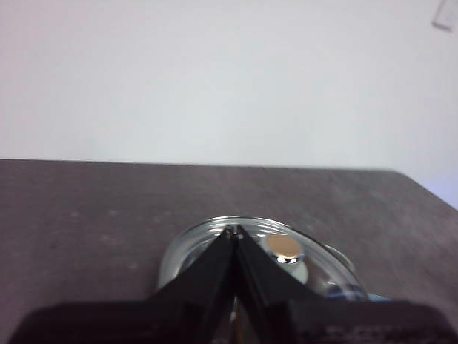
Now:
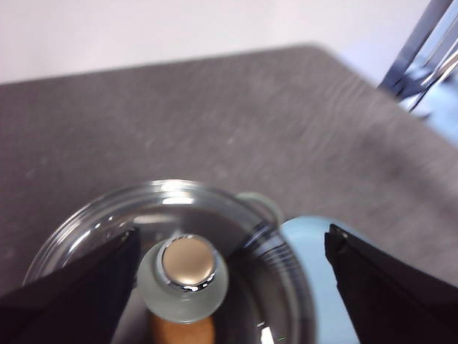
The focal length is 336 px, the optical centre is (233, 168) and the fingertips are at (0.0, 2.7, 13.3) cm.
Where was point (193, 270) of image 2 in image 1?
[286, 252]
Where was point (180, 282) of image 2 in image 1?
[277, 256]
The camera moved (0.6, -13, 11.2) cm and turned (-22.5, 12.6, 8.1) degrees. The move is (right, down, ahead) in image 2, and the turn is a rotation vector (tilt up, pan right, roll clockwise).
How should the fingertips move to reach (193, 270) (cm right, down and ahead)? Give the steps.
Match in image 1: (286, 252)
Lens distortion: small
Without the rotation = (286, 252) rotated by (22.5, -12.6, -8.1) degrees = (212, 115)
Shift in y = 115 - 270 = -155 px
Pixels from centre = 115 - 168 = -53 px
Depth = (focal length × move down - pixels from centre × move ahead) / shift = (336 × (-13) - (-53) × 11.2) / (-155) = (-4368 - (-593.6)) / (-155) = -3774.4 / (-155) = 24.4 cm
Right of the camera = (x - centre x) × depth / focal length = (193 - 233) × 24.4 / 336 = -2.9 cm
Down from the camera = (y - centre y) × depth / focal length = (270 - 168) × 24.4 / 336 = 7.4 cm
Offset = (right, down, depth) - fingertips = (-2.9, 7.4, 24.4) - (0.0, 2.7, 13.3) = (-2.9, 4.7, 11.1) cm
Would the fingertips close on that exact spot? no
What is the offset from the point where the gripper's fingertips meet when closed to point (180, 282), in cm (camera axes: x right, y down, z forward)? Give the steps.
Match in image 1: (277, 256)
Lens distortion: small
Without the rotation = (277, 256) rotated by (22.5, -12.6, -8.1) degrees = (204, 120)
Shift in y = 120 - 282 = -162 px
Pixels from centre = 120 - 168 = -48 px
Depth = (focal length × move down - pixels from centre × move ahead) / shift = (336 × (-13) - (-48) × 11.2) / (-162) = (-4368 - (-537.6)) / (-162) = -3830.4 / (-162) = 23.6 cm
Right of the camera = (x - centre x) × depth / focal length = (180 - 233) × 23.6 / 336 = -3.7 cm
Down from the camera = (y - centre y) × depth / focal length = (282 - 168) × 23.6 / 336 = 8.0 cm
Offset = (right, down, depth) - fingertips = (-3.7, 8.0, 23.6) - (0.0, 2.7, 13.3) = (-3.7, 5.3, 10.3) cm
Would the fingertips close on that exact spot? no
